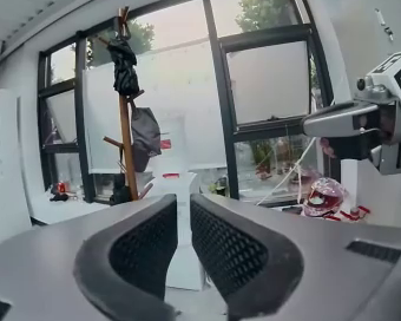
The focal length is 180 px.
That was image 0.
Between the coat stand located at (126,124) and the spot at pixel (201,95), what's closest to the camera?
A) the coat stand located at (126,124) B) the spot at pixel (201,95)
A) the coat stand located at (126,124)
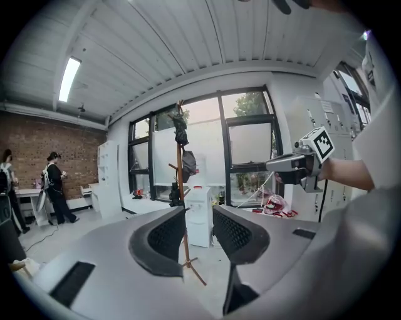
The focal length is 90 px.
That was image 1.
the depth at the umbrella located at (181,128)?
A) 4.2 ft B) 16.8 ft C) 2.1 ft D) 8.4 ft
C) 2.1 ft
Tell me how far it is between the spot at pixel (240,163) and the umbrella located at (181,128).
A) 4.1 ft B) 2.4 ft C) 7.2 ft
A) 4.1 ft
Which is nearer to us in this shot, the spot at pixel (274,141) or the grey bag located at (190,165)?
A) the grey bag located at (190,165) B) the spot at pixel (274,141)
A) the grey bag located at (190,165)
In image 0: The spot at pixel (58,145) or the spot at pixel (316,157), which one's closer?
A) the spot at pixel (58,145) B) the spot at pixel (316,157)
B) the spot at pixel (316,157)
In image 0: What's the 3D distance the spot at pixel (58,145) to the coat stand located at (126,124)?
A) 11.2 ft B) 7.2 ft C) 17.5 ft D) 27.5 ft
B) 7.2 ft
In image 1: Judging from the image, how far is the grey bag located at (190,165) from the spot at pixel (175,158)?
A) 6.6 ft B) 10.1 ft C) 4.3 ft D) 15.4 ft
C) 4.3 ft
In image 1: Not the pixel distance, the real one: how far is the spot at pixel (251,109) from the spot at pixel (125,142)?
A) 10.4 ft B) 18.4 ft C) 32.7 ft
A) 10.4 ft
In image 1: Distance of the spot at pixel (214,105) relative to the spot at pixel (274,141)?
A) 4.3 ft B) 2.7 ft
A) 4.3 ft
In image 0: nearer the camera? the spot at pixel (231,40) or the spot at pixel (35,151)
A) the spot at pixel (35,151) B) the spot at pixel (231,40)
B) the spot at pixel (231,40)
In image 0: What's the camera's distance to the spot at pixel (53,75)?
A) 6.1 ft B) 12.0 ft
A) 6.1 ft
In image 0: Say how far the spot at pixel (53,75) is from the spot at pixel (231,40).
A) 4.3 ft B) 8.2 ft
B) 8.2 ft
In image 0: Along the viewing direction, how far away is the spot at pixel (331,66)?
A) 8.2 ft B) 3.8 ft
B) 3.8 ft
